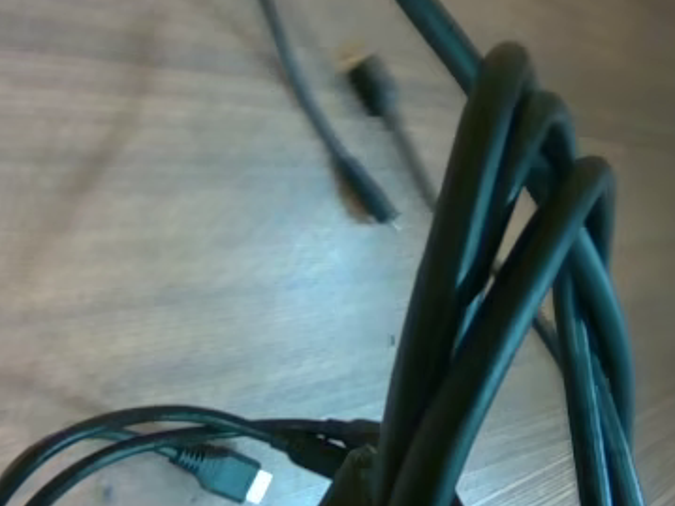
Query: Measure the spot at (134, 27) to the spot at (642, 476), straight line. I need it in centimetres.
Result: 58.0 centimetres
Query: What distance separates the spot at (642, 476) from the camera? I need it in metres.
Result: 0.566 metres
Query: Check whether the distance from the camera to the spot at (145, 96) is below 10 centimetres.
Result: No
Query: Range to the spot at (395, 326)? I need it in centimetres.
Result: 35.7 centimetres
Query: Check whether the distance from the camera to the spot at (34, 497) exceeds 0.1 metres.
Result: Yes
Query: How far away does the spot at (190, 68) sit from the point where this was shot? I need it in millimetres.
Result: 273 millimetres
